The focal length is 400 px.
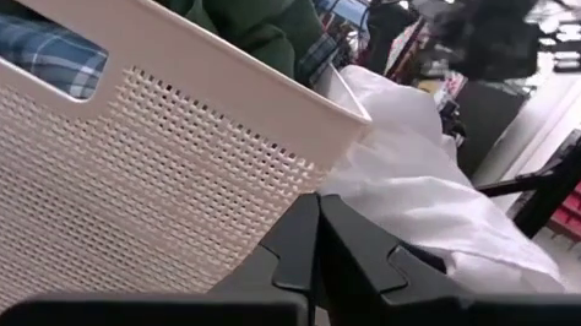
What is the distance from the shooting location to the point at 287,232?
80 mm

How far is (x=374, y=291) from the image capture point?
2.41 inches

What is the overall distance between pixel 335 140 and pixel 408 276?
4.40 inches

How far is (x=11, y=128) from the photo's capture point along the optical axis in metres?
0.171

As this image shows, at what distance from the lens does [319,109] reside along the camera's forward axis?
0.165 m

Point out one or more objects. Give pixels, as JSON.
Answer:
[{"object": "plaid", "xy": [26, 38]}]

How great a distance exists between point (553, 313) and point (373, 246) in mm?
39

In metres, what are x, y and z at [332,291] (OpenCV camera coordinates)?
(0.009, 0.027, 0.087)

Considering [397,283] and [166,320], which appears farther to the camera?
[397,283]

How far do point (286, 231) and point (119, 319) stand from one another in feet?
0.160

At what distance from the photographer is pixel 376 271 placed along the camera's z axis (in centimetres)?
6.5

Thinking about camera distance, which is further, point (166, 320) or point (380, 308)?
point (380, 308)

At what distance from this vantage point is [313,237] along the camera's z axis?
0.259 feet

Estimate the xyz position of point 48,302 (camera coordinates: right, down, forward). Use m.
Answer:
(-0.021, 0.012, 0.034)

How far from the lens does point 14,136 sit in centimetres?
17.2

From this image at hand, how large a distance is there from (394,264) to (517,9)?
1.571ft

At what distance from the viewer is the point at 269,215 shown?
186 millimetres
